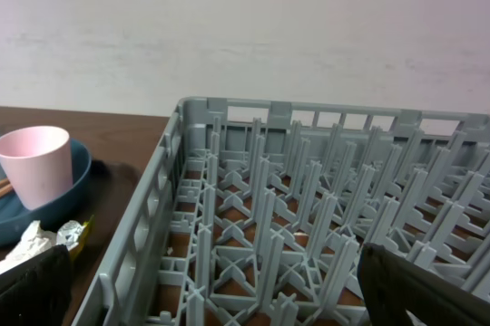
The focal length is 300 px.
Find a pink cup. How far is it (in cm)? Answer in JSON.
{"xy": [36, 159], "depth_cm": 29.6}
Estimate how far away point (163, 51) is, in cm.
54.1
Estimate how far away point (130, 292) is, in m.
0.203
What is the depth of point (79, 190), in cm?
33.9
